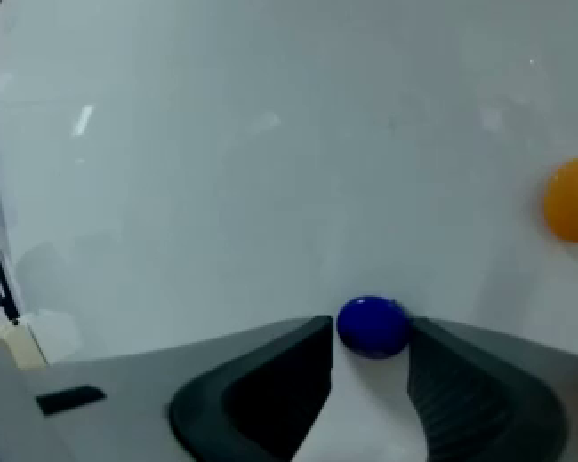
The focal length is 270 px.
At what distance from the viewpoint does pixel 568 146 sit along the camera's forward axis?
61mm

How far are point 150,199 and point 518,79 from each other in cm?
19.1

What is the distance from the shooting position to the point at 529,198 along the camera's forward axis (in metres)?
0.073

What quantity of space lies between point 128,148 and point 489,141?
0.191 meters

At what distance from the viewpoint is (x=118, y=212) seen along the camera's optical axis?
17.4cm

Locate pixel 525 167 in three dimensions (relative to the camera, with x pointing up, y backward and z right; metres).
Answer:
(0.021, -0.071, 0.085)

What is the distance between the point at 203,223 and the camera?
0.466 feet

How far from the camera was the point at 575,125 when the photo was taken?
57 millimetres

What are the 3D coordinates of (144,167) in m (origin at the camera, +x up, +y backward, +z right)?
(0.034, -0.154, -0.085)

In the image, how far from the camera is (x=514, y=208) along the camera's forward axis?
77 millimetres

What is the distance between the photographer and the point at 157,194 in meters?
0.153

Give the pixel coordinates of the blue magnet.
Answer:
(374, 326)

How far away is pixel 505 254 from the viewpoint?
0.267 ft
